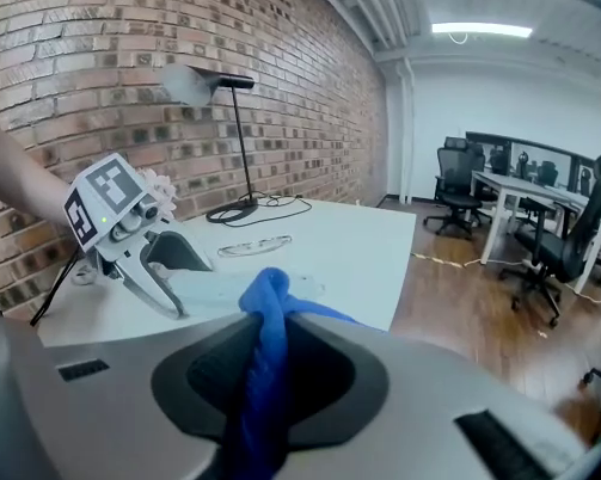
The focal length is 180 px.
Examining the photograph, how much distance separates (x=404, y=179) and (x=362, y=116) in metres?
1.816

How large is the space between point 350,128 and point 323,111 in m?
0.541

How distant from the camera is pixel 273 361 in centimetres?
9.3

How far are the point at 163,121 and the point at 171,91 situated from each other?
94 millimetres

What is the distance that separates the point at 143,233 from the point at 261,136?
69.2 cm

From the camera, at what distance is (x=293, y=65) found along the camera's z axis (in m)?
0.713

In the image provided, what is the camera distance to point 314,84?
2.947 feet

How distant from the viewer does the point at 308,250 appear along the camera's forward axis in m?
0.346

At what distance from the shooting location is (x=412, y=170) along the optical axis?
9.424 feet

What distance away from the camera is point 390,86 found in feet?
8.005

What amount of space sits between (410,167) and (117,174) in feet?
12.170

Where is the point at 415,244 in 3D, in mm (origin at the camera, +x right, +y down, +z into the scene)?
(1283, 68, 1876)

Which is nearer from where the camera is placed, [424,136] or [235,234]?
[235,234]

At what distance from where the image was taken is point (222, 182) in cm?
60.8

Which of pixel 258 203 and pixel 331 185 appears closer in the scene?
pixel 258 203

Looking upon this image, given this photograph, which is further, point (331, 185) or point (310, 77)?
point (331, 185)

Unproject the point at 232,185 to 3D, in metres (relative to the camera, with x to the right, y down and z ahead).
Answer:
(-0.265, -0.211, 0.646)

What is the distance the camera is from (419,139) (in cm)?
259.1

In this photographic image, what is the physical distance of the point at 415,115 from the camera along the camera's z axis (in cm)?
244.4

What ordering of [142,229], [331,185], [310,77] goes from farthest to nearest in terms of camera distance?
[331,185] > [310,77] > [142,229]

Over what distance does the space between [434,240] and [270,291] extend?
7.929ft

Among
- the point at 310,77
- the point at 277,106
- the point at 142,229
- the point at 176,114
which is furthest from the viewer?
the point at 310,77

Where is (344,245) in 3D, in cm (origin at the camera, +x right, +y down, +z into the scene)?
(8.7, 1.1, 35.6)
